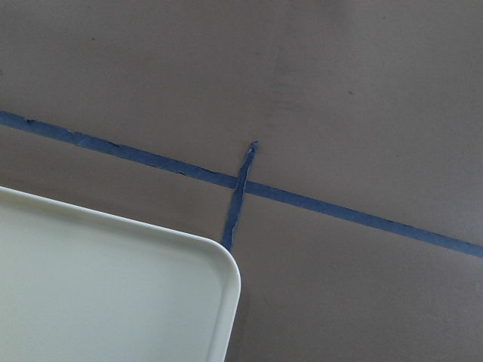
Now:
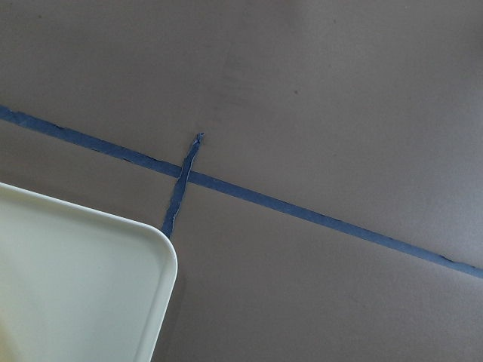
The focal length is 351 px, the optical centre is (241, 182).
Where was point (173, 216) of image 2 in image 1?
[232, 228]
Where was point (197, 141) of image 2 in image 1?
[251, 150]
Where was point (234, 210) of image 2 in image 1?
[294, 220]
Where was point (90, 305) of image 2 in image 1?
[154, 326]
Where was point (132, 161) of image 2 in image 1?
[187, 174]
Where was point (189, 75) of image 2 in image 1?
[238, 83]
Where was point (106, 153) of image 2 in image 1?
[162, 167]
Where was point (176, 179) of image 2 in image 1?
[232, 190]
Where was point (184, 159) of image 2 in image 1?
[240, 169]
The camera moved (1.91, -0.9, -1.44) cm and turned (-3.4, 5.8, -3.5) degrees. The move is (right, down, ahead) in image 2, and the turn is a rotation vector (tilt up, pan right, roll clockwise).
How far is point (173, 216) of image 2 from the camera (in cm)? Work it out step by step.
In image 1: (232, 228)
Lens distortion: small
Corrected for the turn = (232, 228) rotated by (3.4, -5.8, 3.5) degrees = (194, 206)
Disparity in x = 194 - 173 = 21 px
Pixels from centre = 194 - 241 = -47 px
Depth = (focal length · move right - pixels from centre · move ahead) / disparity = (351 · 1.91 - (-47) · (-1.44)) / 21 = (670.41 - 67.68) / 21 = 602.73 / 21 = 28.7 cm
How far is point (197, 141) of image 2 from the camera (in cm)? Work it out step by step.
In image 1: (251, 150)
Lens distortion: small
Corrected for the turn = (251, 150) rotated by (3.4, -5.8, 3.5) degrees = (218, 128)
Disparity in x = 218 - 197 = 21 px
Pixels from centre = 218 - 241 = -23 px
Depth = (focal length · move right - pixels from centre · move ahead) / disparity = (351 · 1.91 - (-23) · (-1.44)) / 21 = (670.41 - 33.12) / 21 = 637.29 / 21 = 30.3 cm
